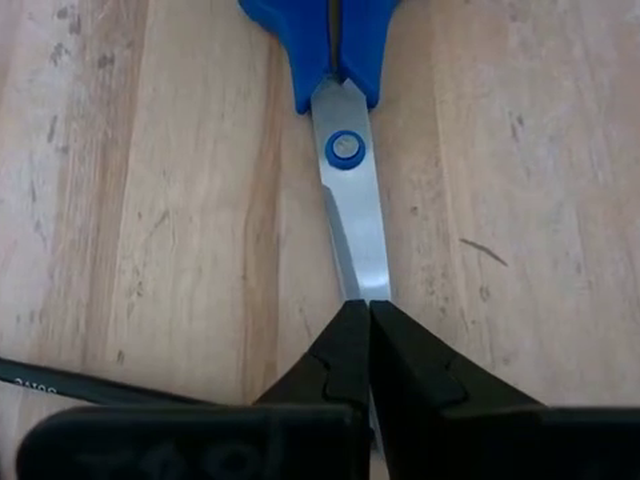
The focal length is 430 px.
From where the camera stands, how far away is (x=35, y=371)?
0.373ft

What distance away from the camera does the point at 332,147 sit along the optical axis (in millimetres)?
117

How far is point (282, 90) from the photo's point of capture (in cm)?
13.2

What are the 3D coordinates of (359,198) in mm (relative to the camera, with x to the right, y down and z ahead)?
(11, -11, 114)

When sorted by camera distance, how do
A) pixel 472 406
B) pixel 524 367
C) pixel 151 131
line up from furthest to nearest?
pixel 151 131
pixel 524 367
pixel 472 406

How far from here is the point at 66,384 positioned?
0.113 meters

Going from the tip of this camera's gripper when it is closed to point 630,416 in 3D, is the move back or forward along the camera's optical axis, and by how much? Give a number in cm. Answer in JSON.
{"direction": "back", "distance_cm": 7.6}

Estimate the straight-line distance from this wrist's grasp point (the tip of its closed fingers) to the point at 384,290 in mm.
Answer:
8

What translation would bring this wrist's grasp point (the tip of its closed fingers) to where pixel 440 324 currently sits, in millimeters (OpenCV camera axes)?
(21, 4, 5)

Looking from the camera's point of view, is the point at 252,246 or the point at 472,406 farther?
the point at 252,246

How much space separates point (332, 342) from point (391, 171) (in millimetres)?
62

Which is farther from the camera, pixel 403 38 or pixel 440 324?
pixel 403 38

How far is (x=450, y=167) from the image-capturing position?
123 millimetres

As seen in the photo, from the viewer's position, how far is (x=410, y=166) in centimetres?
12.4

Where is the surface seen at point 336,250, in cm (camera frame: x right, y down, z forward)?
(0.4, 0.3, 11.4)

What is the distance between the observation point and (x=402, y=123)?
12.8 centimetres

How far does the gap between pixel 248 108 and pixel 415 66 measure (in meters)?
0.054

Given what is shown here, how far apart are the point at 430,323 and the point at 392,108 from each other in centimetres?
6.4

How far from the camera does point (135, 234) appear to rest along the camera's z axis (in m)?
0.126

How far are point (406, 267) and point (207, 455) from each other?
0.090 meters

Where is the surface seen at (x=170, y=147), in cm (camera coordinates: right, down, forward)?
(-4.6, -2.8, 13.1)

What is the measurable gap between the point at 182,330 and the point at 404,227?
68mm

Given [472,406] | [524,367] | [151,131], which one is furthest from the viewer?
[151,131]

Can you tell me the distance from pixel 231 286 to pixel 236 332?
1.3cm

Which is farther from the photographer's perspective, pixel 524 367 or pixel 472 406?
pixel 524 367

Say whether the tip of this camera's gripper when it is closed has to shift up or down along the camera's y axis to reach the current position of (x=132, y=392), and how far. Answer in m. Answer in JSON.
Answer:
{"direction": "down", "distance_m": 0.022}

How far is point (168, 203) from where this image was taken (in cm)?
12.7
